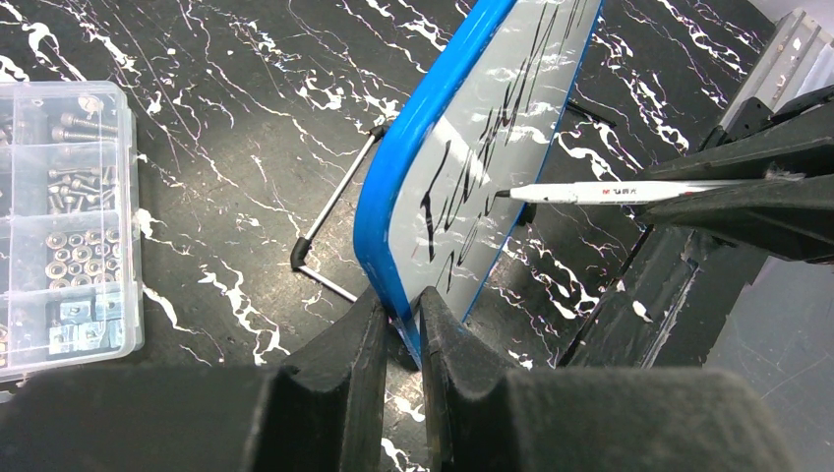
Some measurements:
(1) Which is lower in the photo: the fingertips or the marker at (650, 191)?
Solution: The fingertips.
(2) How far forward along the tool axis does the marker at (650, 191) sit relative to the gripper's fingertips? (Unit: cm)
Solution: 5.5cm.
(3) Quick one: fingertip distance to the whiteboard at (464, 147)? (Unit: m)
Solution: 0.061m.
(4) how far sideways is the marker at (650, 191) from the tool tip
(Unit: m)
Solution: 0.110m to the right.
